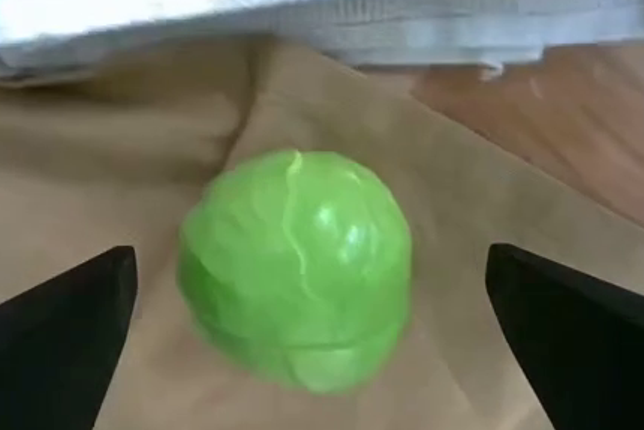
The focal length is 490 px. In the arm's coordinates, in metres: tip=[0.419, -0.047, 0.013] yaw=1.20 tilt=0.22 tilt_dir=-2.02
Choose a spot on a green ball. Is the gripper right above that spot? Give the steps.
Green ball: at (297, 249)
Going straight down, the gripper lands at: (316, 263)
Gap right in the picture ≈ -0.002 m
Gap up in the picture ≈ 0.013 m
Picture right, in the arm's axes = (cos(yaw), sin(yaw)) = (cos(1.20), sin(1.20)) = (0.362, 0.932)
Picture up, in the arm's axes = (-sin(yaw), cos(yaw)) = (-0.932, 0.362)
Move = gap right * picture right + gap up * picture up = -0.002 * (0.362, 0.932) + 0.013 * (-0.932, 0.362) = (-0.013, 0.003) m
New position = tip + move = (0.419, -0.047) + (-0.013, 0.003) = (0.406, -0.044) m
Distance to move = sqrt((-0.013)^2 + 0.003^2) = 0.013 m
Lined up (within 0.02 m)? 0.013 < 0.02, so yes
